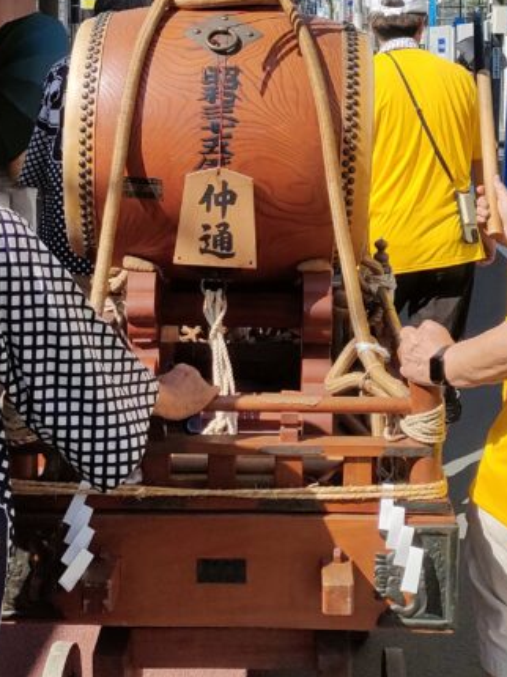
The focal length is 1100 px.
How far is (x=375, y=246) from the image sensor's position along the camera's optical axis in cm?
372

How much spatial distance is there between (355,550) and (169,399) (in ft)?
1.74

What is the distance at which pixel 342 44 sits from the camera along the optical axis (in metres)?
2.75

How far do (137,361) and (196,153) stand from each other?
0.69 metres

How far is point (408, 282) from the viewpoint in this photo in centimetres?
412

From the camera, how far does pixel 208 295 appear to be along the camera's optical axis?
3040 mm

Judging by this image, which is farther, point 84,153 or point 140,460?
point 84,153

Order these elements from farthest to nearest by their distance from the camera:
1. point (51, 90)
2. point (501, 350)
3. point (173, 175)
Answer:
point (51, 90) → point (173, 175) → point (501, 350)

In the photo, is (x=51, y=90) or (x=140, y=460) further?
(x=51, y=90)

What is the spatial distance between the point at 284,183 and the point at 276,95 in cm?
22

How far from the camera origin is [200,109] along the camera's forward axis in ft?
8.71

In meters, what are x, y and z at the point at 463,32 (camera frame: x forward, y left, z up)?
(20.16, -3.98, 5.76)

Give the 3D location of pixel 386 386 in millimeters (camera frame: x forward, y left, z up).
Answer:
(2690, -319, -108)

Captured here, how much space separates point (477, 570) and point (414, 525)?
0.35m

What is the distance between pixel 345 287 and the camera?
2785mm

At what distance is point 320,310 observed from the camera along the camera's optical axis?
295cm

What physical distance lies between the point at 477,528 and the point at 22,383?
3.85 feet

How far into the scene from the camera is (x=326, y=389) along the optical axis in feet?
9.25

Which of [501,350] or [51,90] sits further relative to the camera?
[51,90]

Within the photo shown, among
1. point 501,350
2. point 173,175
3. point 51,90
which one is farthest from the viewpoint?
point 51,90

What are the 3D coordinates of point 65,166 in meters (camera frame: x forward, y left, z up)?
(2.77, 0.48, 0.44)

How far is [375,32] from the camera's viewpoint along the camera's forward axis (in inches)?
157

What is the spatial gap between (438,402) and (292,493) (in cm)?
40
